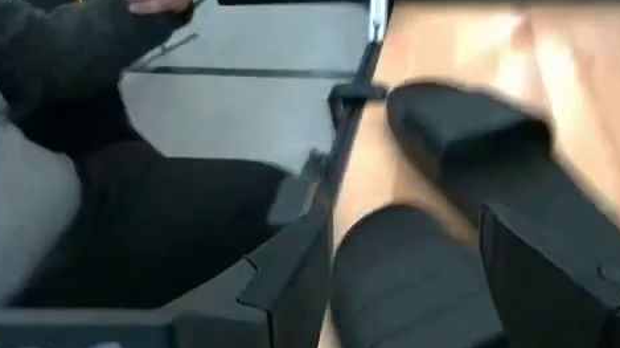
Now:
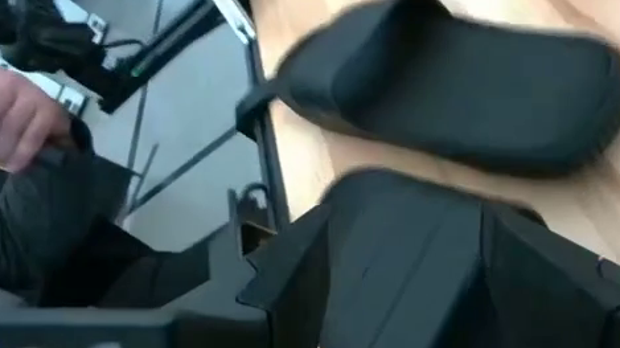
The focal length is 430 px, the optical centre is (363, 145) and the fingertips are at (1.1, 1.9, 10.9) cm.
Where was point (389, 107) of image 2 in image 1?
[473, 179]
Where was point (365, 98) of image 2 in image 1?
[457, 161]
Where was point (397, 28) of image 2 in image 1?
[513, 132]
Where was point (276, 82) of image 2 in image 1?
[391, 96]
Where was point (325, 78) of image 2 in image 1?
[446, 132]
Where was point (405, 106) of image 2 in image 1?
[483, 188]
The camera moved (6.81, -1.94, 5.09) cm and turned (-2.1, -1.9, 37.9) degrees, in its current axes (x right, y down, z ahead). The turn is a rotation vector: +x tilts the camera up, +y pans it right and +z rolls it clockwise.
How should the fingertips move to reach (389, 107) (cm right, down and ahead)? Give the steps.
Match in image 1: (473, 179)
Lens distortion: small
Corrected for the turn = (473, 179) rotated by (2.1, 1.9, -37.9) degrees = (480, 85)
Disparity in x = 480 - 389 = 91 px
Pixels from centre = 480 - 363 = 117 px
Depth = (focal length × move right - pixels from centre × move ahead) / disparity = (430 × 6.81 - 117 × 5.09) / 91 = (2928.3 - 595.53) / 91 = 2332.77 / 91 = 25.6 cm
Right of the camera = (x - centre x) × depth / focal length = (389 - 363) × 25.6 / 430 = 1.5 cm
Down from the camera = (y - centre y) × depth / focal length = (107 - 145) × 25.6 / 430 = -2.3 cm
From the fingertips = (right, down, depth) - fingertips = (1.5, -2.3, 25.6) - (1.1, 1.9, 10.9) = (0.4, -4.2, 14.7) cm
If I closed now, would that point be between the fingertips? no
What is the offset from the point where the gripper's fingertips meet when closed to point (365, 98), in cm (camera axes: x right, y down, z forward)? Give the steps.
Match in image 1: (457, 161)
Lens distortion: small
Corrected for the turn = (457, 161) rotated by (2.1, 1.9, -37.9) degrees = (456, 80)
Disparity in x = 456 - 365 = 91 px
Pixels from centre = 456 - 363 = 93 px
Depth = (focal length × move right - pixels from centre × move ahead) / disparity = (430 × 6.81 - 93 × 5.09) / 91 = (2928.3 - 473.37) / 91 = 2454.93 / 91 = 27.0 cm
Right of the camera = (x - centre x) × depth / focal length = (365 - 363) × 27.0 / 430 = 0.1 cm
Down from the camera = (y - centre y) × depth / focal length = (98 - 145) × 27.0 / 430 = -3.0 cm
From the fingertips = (right, down, depth) - fingertips = (0.1, -3.0, 27.0) - (1.1, 1.9, 10.9) = (-1.0, -4.9, 16.1) cm
If I closed now, would that point be between the fingertips? no
